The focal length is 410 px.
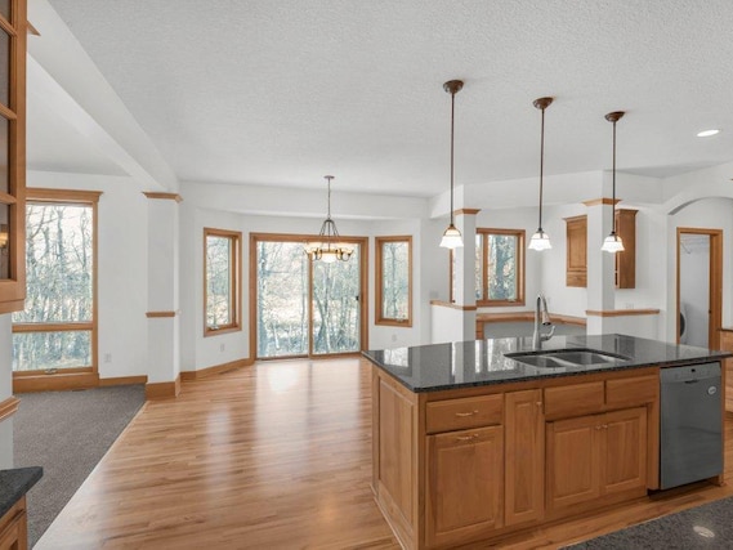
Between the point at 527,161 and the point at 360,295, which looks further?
the point at 360,295

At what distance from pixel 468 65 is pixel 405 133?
120 cm

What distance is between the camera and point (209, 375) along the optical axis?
574 centimetres

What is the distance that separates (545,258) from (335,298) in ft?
12.1

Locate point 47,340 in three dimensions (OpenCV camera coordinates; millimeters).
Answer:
(-3994, 822, 5144)

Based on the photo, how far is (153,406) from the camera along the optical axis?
4.49 m

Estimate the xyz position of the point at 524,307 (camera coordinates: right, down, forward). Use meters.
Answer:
(2.74, 0.56, 7.00)

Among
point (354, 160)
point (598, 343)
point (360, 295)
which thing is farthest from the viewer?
point (360, 295)

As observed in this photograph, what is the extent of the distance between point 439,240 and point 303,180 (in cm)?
250

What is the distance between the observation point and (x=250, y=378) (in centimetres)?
569

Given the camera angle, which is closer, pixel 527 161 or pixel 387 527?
pixel 387 527

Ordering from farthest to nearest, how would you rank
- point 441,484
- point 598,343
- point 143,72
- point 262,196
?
point 262,196, point 598,343, point 143,72, point 441,484

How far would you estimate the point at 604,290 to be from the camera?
4.76 m

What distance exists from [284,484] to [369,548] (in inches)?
34.6

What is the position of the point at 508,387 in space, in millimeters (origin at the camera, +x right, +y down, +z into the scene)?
(769, 607, 2198)

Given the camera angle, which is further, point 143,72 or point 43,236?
point 43,236

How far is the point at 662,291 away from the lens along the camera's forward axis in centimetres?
512

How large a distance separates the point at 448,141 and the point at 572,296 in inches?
160

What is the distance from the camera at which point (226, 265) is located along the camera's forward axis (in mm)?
6236

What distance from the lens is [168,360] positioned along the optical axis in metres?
4.74

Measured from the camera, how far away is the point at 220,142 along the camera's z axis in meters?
3.79

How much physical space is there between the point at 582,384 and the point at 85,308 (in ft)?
18.6

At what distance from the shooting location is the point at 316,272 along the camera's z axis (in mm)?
6881
